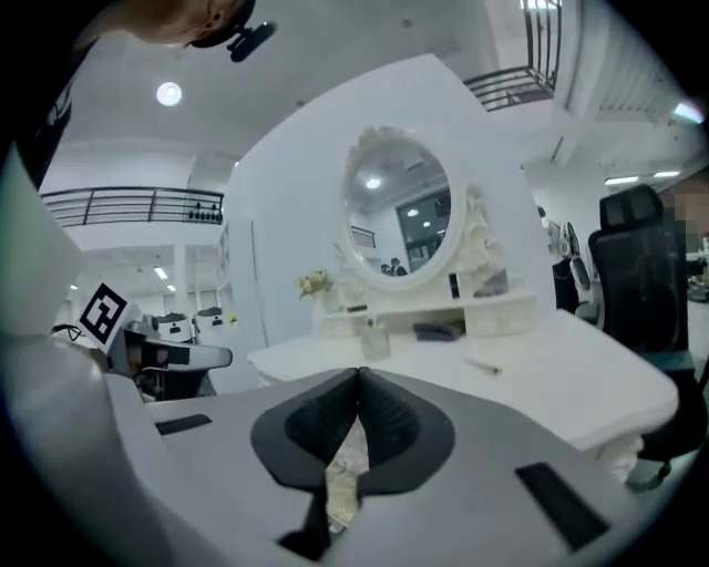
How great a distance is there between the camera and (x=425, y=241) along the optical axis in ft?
1.903

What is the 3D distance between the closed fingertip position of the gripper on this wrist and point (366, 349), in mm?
316

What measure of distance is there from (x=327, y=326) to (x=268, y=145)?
2.040 m

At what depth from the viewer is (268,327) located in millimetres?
1502

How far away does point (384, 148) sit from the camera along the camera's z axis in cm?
63.0

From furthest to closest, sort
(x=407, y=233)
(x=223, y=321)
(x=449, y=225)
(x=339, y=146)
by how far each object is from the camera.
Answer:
(x=223, y=321)
(x=339, y=146)
(x=407, y=233)
(x=449, y=225)

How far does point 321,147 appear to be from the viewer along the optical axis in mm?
880

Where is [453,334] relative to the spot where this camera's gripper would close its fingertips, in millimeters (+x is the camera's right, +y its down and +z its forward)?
(253, 82, 280)

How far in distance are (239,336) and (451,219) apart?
192.2cm

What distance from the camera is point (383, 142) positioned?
0.610 metres

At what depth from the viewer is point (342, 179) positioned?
74.7 centimetres

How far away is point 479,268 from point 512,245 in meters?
0.133

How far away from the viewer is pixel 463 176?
461 mm

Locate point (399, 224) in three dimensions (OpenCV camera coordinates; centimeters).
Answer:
(16.7, -23.4, 64.5)

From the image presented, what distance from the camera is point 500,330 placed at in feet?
1.119

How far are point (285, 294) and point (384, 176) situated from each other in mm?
1030

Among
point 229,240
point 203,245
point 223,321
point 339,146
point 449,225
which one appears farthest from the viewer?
point 203,245

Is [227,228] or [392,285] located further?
[227,228]

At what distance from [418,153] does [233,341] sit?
2.030m

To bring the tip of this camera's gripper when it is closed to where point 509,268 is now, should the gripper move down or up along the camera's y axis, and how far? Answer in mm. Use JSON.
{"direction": "up", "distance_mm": 95}

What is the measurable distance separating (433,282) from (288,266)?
0.980 m

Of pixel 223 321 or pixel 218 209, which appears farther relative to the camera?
pixel 218 209

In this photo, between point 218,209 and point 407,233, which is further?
point 218,209

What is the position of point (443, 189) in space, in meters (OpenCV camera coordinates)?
(0.305, -0.328, 0.515)

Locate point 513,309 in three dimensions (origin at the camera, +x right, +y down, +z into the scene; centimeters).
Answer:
(38.7, 6.8, 32.7)

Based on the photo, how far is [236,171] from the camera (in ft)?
7.745

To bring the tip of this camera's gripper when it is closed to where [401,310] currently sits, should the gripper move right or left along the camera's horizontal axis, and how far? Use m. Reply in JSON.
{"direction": "right", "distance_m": 0.149}
